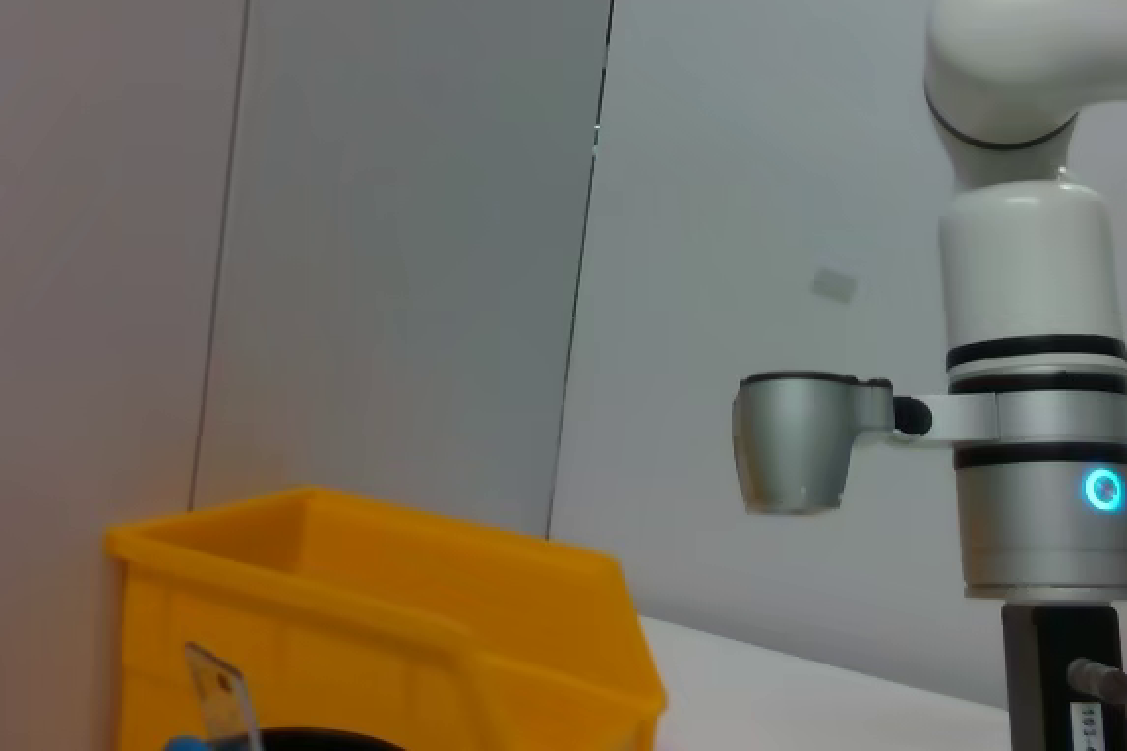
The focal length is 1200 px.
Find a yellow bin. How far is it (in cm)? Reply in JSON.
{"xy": [417, 632], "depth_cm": 46.1}
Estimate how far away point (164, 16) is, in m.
0.52
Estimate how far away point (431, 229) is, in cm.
73.4
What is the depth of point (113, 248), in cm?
50.6
